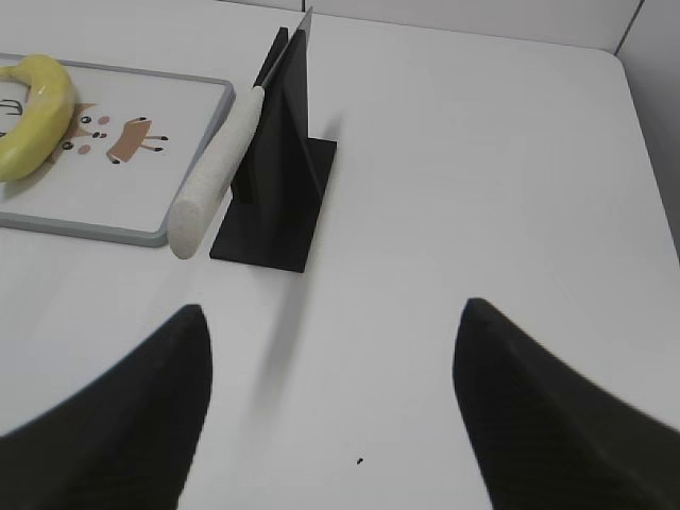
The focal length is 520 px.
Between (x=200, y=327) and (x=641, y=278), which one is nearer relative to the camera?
(x=200, y=327)

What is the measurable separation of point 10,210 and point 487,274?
39.7cm

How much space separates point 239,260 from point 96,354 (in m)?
0.121

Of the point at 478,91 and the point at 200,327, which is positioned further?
the point at 478,91

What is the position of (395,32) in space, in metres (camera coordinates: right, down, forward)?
(0.066, -0.249, 0.644)

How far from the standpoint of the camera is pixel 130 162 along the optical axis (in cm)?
47.8

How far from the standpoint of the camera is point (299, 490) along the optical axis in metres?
0.319

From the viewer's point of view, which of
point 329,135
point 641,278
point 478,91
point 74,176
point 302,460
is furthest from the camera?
point 478,91

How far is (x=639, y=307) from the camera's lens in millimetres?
410

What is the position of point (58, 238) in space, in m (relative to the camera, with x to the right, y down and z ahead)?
(-0.231, 0.003, 0.429)

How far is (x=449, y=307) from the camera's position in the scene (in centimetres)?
40.3

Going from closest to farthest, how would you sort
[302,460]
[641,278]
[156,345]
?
1. [156,345]
2. [302,460]
3. [641,278]

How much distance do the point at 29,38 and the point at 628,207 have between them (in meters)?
0.661

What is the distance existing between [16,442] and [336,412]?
0.298 meters

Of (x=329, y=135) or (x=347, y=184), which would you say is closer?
(x=347, y=184)

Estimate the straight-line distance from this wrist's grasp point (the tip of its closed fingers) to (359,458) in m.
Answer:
0.241

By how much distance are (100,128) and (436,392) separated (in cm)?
39.1

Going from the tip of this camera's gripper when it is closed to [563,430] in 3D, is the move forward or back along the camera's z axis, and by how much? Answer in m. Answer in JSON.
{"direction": "back", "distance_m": 0.050}

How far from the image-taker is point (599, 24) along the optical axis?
61.8 centimetres

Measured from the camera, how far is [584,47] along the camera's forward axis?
640mm

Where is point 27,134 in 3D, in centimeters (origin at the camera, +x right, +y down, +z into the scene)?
(-26.9, -8.6, 44.8)

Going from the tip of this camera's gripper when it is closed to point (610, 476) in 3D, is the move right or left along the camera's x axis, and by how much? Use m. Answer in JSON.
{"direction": "right", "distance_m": 0.032}

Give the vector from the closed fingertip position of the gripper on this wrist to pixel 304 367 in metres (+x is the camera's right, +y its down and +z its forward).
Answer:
(-0.025, 0.068, 0.247)

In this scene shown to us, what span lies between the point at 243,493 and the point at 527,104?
465 millimetres

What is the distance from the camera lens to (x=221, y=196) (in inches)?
10.97

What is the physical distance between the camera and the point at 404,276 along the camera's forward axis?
419 millimetres

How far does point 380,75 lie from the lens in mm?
588
